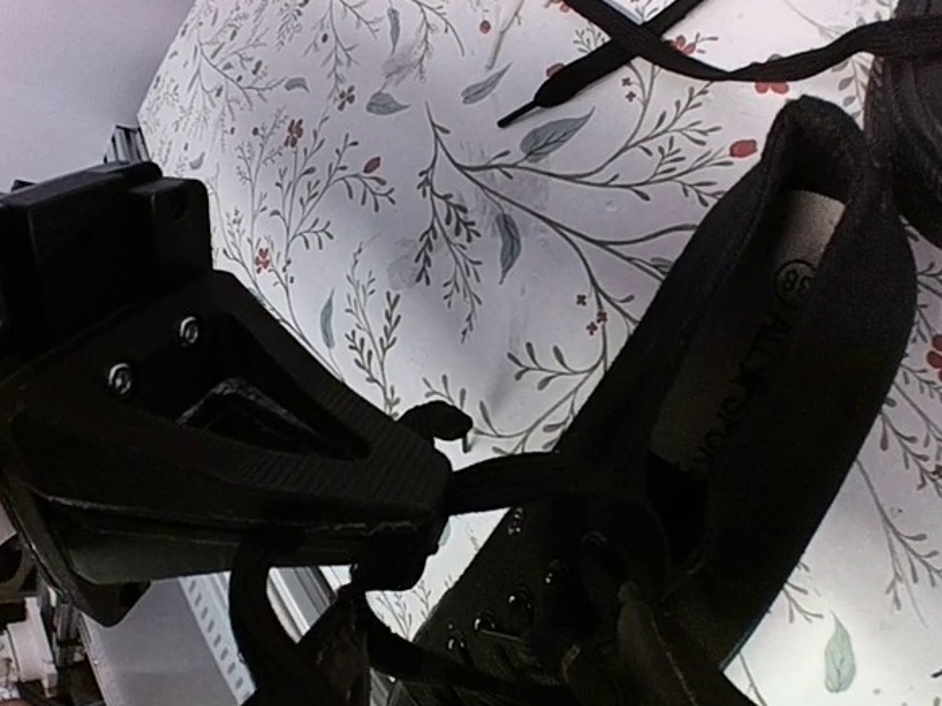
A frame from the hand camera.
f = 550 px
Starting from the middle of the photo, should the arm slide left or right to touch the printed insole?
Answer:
Right
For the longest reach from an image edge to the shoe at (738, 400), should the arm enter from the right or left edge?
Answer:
Left
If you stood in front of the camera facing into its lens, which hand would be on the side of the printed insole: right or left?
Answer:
Left
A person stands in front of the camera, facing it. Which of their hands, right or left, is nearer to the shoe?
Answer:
Left
